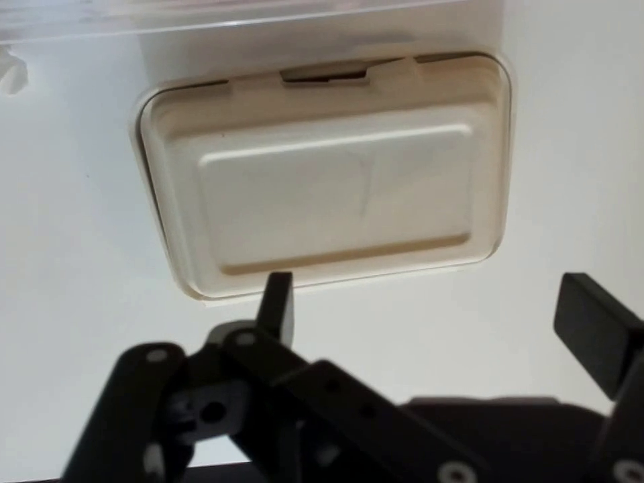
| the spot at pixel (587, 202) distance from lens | 40.5 cm |
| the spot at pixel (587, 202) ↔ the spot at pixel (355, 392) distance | 38.6 cm |
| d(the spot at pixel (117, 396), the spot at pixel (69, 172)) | 29.9 cm |
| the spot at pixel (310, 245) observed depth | 31.8 cm |
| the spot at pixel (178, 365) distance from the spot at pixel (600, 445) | 7.9 cm |
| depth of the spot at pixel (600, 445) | 7.4 cm |
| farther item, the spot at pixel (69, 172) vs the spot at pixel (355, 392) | the spot at pixel (69, 172) |
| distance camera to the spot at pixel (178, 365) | 10.5 cm |
